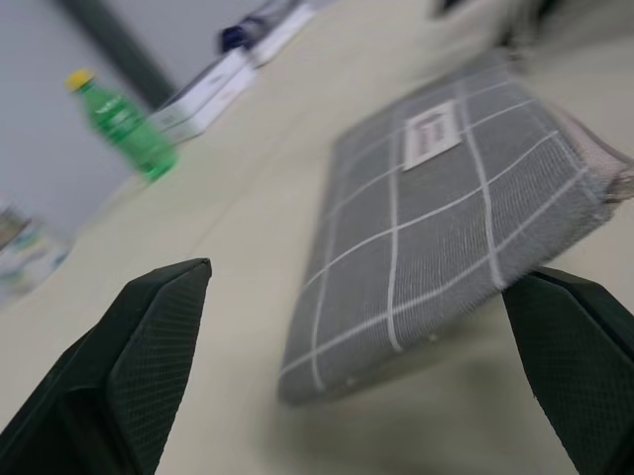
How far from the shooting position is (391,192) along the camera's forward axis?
162mm

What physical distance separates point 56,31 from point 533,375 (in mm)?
1015

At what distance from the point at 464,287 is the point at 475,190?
0.040 metres

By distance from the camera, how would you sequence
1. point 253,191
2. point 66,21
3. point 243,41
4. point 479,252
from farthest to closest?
point 66,21, point 243,41, point 253,191, point 479,252

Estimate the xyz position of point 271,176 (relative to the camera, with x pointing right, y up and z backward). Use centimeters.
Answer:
(-3.7, 5.3, -32.6)

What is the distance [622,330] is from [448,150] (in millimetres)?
102

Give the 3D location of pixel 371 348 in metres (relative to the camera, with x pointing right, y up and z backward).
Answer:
(0.016, -0.031, -0.110)

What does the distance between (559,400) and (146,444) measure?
0.077m

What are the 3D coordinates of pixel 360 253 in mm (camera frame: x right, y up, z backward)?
(16, -5, -148)

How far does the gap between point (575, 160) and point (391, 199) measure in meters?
0.072

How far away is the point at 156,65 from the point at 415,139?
854mm

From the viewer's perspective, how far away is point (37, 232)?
479mm

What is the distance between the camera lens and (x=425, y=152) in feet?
0.539

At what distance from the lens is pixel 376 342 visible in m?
0.110

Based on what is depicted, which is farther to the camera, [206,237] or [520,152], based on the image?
[206,237]

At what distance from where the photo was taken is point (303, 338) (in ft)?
0.447

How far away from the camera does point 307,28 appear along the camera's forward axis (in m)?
0.702

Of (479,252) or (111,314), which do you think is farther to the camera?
(479,252)

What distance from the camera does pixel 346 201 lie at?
18.9cm

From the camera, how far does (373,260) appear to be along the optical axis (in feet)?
0.454

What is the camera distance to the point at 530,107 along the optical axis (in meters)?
0.134

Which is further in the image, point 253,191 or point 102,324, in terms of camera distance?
point 253,191

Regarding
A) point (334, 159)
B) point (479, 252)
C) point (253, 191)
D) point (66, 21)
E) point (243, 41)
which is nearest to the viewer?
point (479, 252)
